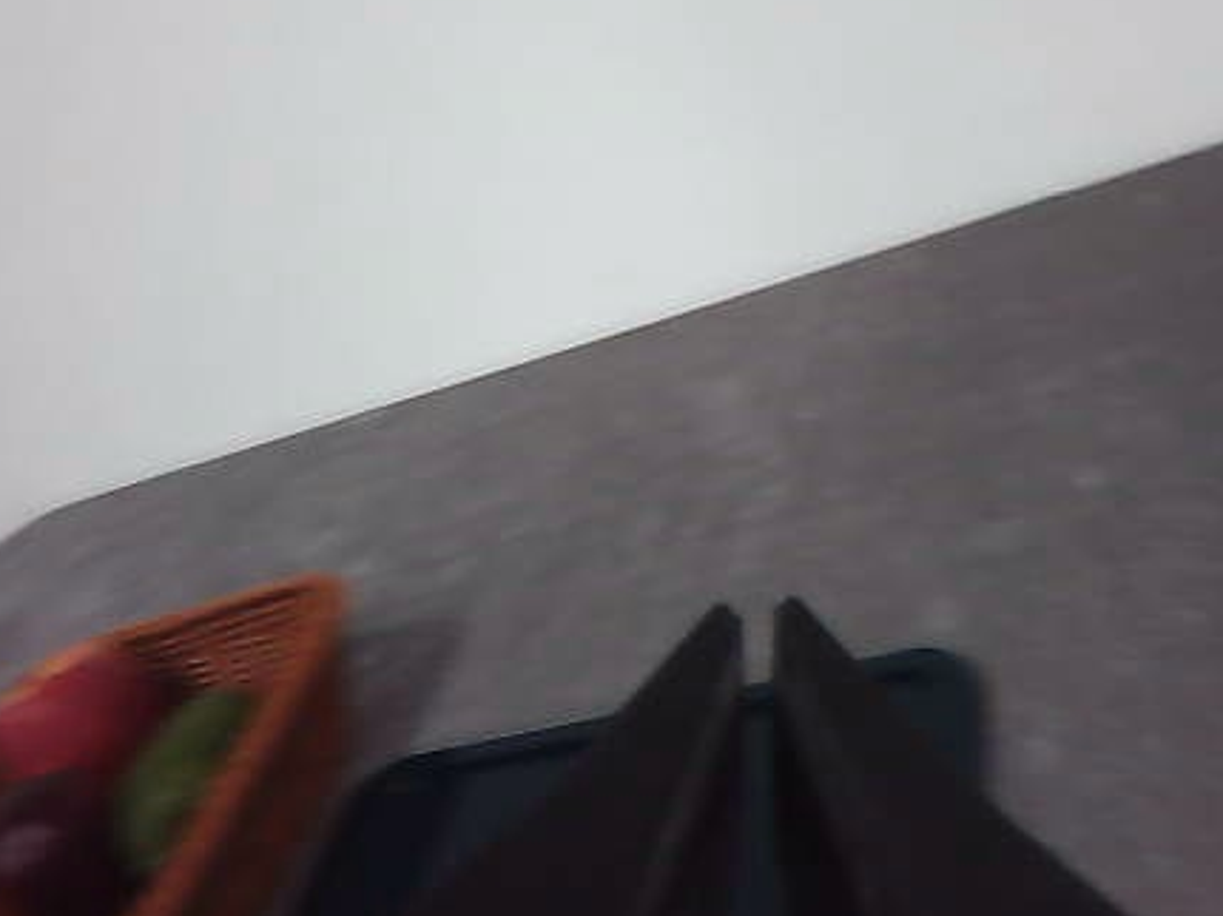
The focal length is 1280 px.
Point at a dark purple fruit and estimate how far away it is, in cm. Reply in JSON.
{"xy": [41, 851], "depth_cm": 49.6}
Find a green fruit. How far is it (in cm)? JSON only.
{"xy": [163, 789], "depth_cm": 50.1}
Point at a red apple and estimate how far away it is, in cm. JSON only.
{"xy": [86, 709], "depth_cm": 55.8}
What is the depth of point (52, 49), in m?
0.815
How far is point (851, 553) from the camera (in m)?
0.542
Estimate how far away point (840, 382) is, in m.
0.672
